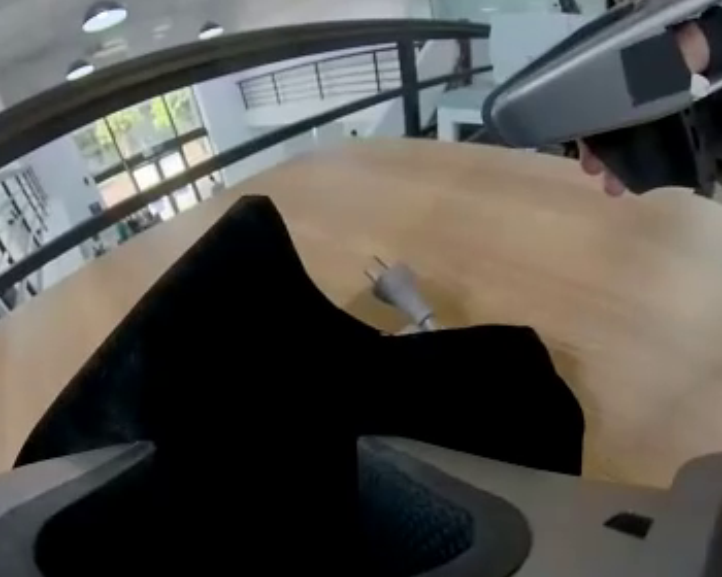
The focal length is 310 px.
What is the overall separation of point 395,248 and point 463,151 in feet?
1.067

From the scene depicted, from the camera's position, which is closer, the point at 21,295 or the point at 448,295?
the point at 448,295

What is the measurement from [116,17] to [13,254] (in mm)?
3123

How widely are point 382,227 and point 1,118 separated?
21.78 inches

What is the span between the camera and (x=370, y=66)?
516.3 centimetres

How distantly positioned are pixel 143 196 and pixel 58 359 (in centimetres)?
37.9

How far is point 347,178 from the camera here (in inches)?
18.04

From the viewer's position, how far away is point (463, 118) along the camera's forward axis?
99.0cm

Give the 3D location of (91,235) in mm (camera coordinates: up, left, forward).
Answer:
(96, 452, 399)

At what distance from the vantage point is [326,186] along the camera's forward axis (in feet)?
1.447

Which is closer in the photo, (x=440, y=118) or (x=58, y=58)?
(x=440, y=118)

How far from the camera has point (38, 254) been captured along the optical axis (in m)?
0.330

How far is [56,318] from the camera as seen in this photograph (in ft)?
0.782

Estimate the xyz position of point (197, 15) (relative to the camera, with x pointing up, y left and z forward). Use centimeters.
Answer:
(528.6, 263.7, 421.5)

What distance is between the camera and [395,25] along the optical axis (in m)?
0.839

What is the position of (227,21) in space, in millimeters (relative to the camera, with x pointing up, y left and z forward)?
(5495, 2240, 4790)

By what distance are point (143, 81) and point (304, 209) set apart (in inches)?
14.30

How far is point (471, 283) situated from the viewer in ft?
0.837

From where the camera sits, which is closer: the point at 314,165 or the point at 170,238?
the point at 170,238

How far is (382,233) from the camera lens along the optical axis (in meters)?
0.321

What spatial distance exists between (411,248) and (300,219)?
13.9 centimetres

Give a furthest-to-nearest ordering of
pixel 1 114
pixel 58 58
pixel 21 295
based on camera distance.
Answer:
1. pixel 58 58
2. pixel 21 295
3. pixel 1 114

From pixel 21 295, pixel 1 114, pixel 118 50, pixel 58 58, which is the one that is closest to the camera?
pixel 1 114
